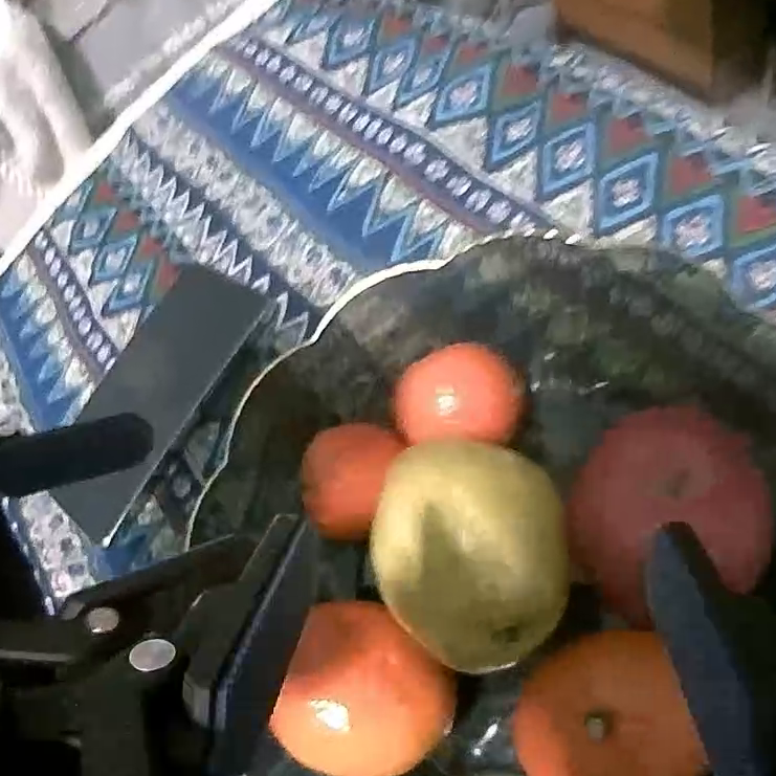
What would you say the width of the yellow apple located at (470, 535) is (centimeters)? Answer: To grasp the yellow apple located at (470, 535), the gripper must open about 6cm.
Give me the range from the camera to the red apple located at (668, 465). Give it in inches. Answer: The camera sees the red apple located at (668, 465) at a depth of 7in.
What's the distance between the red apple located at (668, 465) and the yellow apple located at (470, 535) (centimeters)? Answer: A string stretched from the red apple located at (668, 465) to the yellow apple located at (470, 535) would measure 6cm.
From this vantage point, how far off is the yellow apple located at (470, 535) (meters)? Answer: Looking through the camera, the yellow apple located at (470, 535) is about 0.18m away.
